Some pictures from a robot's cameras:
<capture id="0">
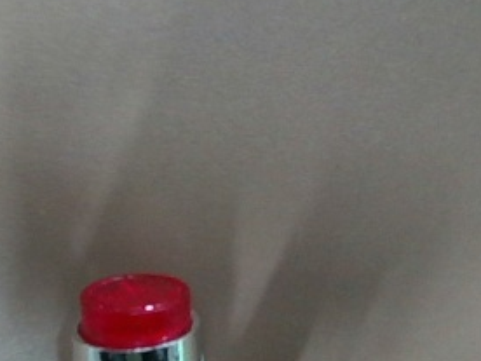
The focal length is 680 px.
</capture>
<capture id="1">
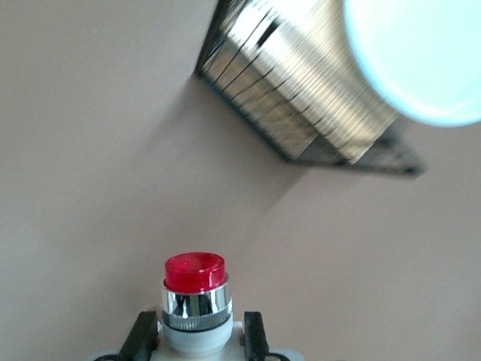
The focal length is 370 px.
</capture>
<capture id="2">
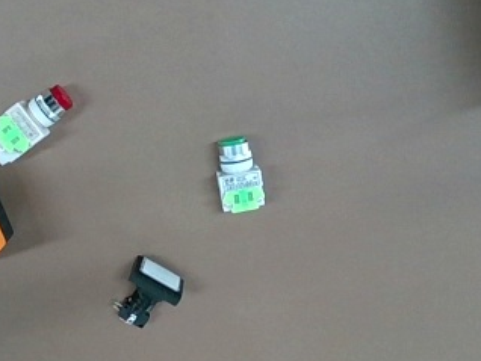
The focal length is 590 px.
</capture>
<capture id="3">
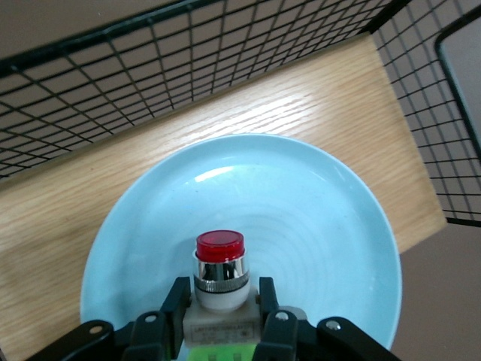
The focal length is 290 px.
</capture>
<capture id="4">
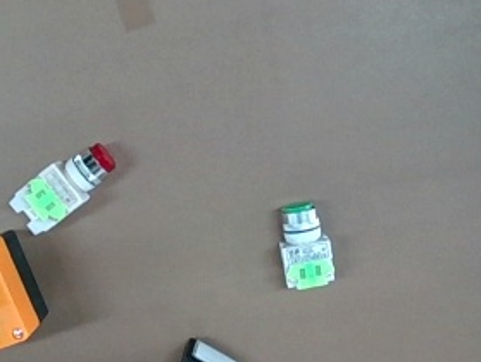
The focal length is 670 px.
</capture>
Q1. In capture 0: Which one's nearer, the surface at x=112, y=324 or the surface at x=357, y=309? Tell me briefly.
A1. Should be the surface at x=112, y=324.

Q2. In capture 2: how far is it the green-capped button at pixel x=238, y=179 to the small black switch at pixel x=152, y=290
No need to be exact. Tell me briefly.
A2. Best guess: 0.13 metres.

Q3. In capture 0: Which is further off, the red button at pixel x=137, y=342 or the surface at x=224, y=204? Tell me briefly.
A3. The surface at x=224, y=204, by depth.

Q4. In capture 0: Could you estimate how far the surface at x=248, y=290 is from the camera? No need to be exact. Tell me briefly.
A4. 0.16 metres or so.

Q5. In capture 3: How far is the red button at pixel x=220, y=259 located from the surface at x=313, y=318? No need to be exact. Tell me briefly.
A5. Close to 0.08 metres.

